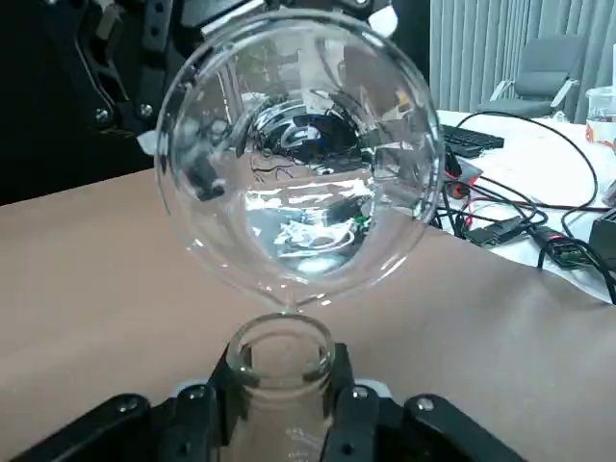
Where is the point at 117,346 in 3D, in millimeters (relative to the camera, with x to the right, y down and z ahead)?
(-213, 126, 412)

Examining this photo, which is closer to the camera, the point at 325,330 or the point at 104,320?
the point at 325,330

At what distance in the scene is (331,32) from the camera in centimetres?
18.4

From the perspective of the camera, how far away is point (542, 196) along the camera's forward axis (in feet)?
1.993

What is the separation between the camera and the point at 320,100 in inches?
7.68

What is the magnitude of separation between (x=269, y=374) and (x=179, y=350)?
305 mm

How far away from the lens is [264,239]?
196 millimetres

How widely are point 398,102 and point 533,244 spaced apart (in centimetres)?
41.3

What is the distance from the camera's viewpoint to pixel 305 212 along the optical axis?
7.93 inches

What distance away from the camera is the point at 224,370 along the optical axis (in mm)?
128

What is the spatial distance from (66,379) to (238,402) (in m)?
0.342

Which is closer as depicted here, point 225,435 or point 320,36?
point 225,435

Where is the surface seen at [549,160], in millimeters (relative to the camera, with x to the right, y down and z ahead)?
(485, -146, 748)

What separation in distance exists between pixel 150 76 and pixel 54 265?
545 mm

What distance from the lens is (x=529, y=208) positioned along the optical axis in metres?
0.576

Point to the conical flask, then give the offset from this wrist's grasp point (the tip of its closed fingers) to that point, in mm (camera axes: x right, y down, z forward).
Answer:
[278, 423], offset (-2, 12, -25)

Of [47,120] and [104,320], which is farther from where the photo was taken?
[47,120]

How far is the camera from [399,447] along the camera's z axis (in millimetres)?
97
